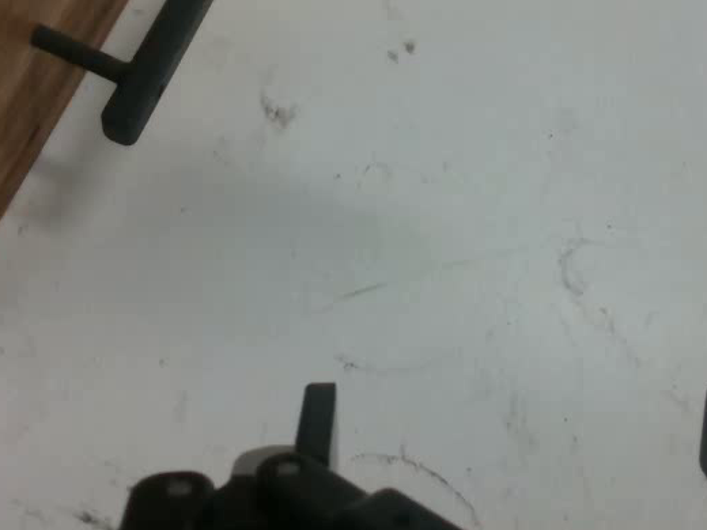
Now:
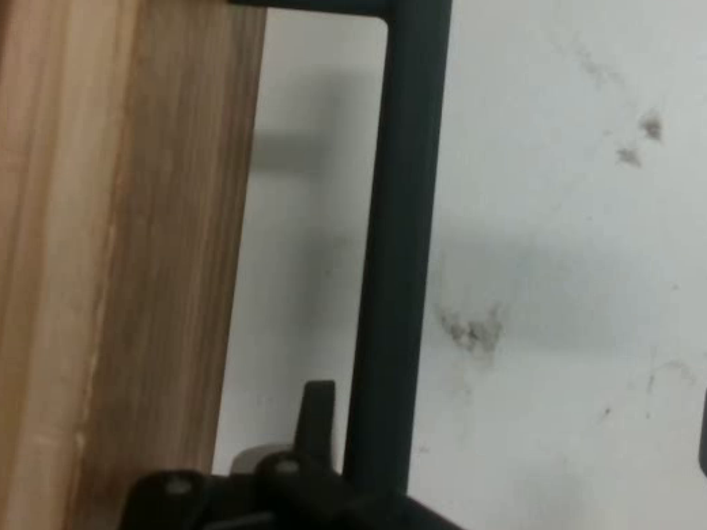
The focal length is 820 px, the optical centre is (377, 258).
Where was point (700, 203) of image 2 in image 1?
[423, 91]
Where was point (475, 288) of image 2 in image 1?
[286, 90]
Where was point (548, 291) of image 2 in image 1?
[326, 106]
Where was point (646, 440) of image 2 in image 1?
[353, 196]
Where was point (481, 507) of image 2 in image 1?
[249, 200]
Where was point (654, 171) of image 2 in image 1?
[404, 68]
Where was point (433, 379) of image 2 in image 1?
[245, 127]
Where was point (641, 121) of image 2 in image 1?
[405, 41]
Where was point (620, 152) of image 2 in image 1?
[389, 53]
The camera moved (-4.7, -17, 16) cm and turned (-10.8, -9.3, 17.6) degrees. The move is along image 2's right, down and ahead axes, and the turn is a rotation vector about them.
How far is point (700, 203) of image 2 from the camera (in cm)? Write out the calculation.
Match in image 1: (423, 91)
Lens distortion: small
With the camera's turn undone = (423, 91) rotated by (10.8, 9.3, -17.6) degrees = (482, -109)
Disparity in y = -109 - 203 = -312 px
Pixels from centre = -109 - 258 = -367 px
Depth = (focal length * move down - pixels from centre * move ahead) / disparity = (820 * (-17) - (-367) * 16) / (-312) = (-13940 - (-5872)) / (-312) = -8068 / (-312) = 25.9 cm
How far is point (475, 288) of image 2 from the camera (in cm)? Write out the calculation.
Match in image 1: (286, 90)
Lens distortion: small
With the camera's turn undone = (286, 90) rotated by (10.8, 9.3, -17.6) degrees = (343, -58)
Disparity in y = -58 - 288 = -346 px
Pixels from centre = -58 - 258 = -316 px
Depth = (focal length * move down - pixels from centre * move ahead) / disparity = (820 * (-17) - (-316) * 16) / (-346) = (-13940 - (-5056)) / (-346) = -8884 / (-346) = 25.7 cm
